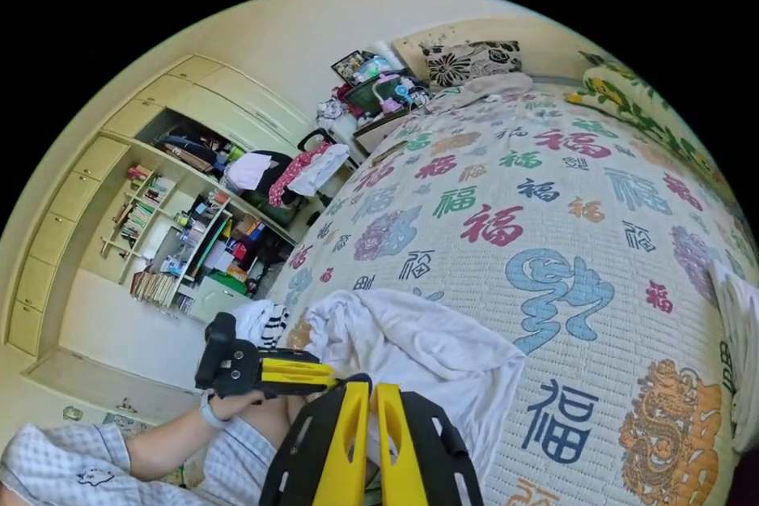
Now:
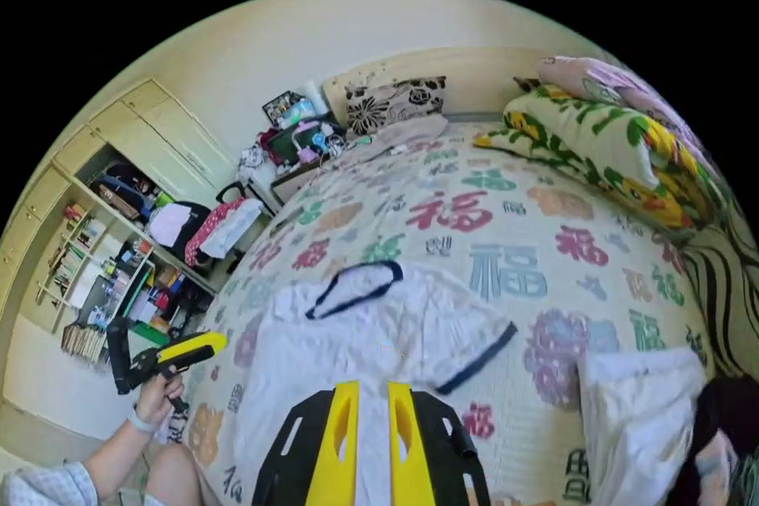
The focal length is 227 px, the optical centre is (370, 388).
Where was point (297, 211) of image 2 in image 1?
[399, 144]
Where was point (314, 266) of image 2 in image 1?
[445, 173]
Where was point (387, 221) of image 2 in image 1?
[515, 142]
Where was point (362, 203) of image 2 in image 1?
[478, 132]
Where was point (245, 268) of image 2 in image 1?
[347, 193]
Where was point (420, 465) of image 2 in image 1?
moved
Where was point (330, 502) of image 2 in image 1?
moved
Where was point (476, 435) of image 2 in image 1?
[661, 305]
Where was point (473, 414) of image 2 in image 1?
[654, 286]
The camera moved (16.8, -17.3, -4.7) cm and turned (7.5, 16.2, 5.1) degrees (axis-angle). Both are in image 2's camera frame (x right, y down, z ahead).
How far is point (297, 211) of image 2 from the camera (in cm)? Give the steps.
Same point in image 1: (399, 144)
Lens distortion: too large to triangulate
Depth by eye: about 82.1 cm
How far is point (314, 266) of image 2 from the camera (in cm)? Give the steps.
Same point in image 1: (445, 173)
Lens distortion: too large to triangulate
Depth by eye: about 55.9 cm
